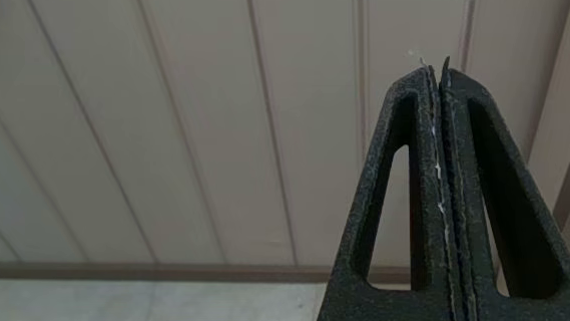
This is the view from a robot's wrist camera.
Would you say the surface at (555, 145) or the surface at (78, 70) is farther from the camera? the surface at (78, 70)
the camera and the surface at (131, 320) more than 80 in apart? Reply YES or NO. NO
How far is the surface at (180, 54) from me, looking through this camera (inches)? 31.1 in
